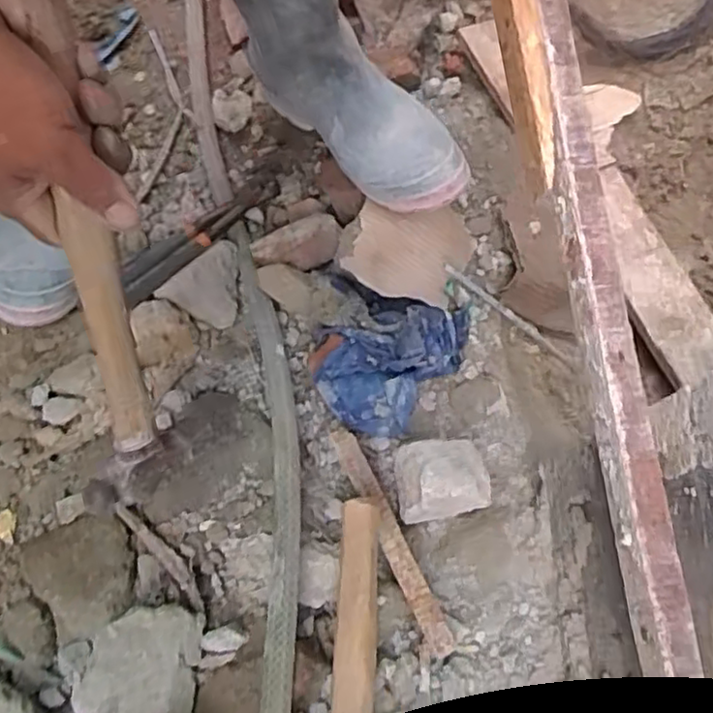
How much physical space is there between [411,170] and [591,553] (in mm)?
352

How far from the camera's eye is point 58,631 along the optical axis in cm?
51.8

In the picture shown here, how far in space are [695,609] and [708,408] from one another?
0.108 metres

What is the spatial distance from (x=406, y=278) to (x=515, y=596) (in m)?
0.299

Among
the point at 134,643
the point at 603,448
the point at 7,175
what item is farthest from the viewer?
the point at 134,643

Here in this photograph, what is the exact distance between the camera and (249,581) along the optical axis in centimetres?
54.3

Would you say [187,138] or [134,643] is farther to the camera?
[187,138]

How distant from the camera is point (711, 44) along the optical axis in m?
0.887

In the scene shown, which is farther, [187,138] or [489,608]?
[187,138]

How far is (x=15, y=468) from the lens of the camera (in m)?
0.594

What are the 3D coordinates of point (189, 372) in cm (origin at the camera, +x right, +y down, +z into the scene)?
(-15.3, 1.5, 62.6)

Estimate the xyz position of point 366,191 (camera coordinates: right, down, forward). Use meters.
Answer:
(0.010, -0.159, 0.659)

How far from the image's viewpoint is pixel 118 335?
41.0 cm

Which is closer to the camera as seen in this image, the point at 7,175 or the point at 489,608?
the point at 7,175

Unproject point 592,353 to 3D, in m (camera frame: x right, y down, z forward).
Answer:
(0.137, -0.002, 0.397)

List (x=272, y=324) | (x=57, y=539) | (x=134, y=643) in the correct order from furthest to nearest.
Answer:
(x=272, y=324) > (x=57, y=539) > (x=134, y=643)

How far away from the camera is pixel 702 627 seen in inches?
13.52

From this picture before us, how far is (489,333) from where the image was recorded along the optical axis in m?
0.680

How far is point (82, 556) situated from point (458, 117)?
61.0 cm

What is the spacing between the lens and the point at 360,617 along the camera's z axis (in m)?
0.484

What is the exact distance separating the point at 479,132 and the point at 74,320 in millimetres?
489

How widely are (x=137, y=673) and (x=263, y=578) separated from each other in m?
0.111

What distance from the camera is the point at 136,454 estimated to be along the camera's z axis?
1.468 feet
